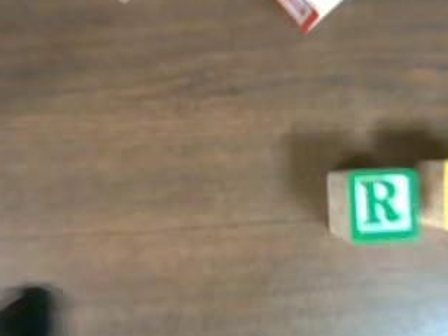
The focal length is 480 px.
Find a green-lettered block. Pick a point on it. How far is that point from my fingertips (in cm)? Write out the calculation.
Where the fingertips would meet: at (244, 307), depth ≈ 9.5 cm
Green-lettered block: at (371, 195), depth ≈ 19.8 cm
Forward = object depth − fingertip depth = 19.8 − 9.5 = 10.3 cm
Right of the fingertips ≈ 5.2 cm
Down from the fingertips ≈ -1.1 cm
Straight-line distance = √(forward² + right² + down²) = √(10.3² + 5.2² + (-1.1)²) = 11.6 cm
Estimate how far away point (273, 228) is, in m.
0.223
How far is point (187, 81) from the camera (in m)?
0.223
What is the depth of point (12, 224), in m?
0.211
